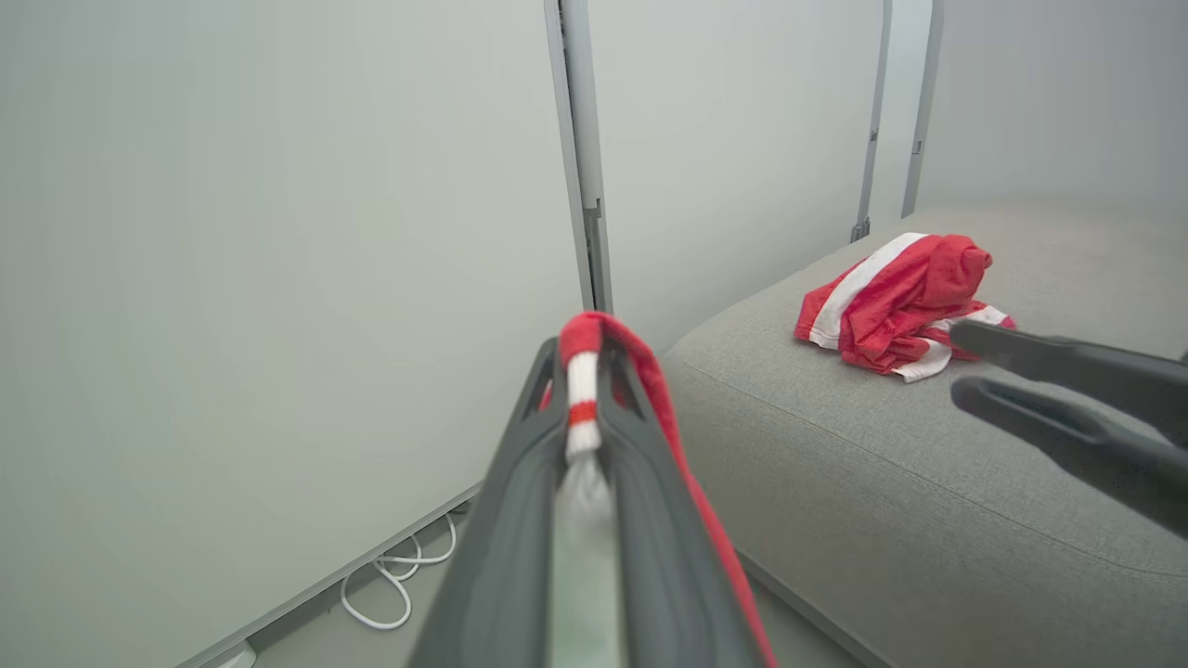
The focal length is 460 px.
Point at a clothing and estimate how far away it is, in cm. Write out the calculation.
Location: (880, 316)
Edges: (868, 257), (940, 371)
Apparent span = sqrt((940 - 868)^2 + (371 - 257)^2) = 135 px
True span: about 14.2 cm
Depth = focal length * true span / apparent span = 460 * 14.2 / 135 = 48.4 cm
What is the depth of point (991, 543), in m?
0.346
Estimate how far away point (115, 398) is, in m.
0.463
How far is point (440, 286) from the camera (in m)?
0.667
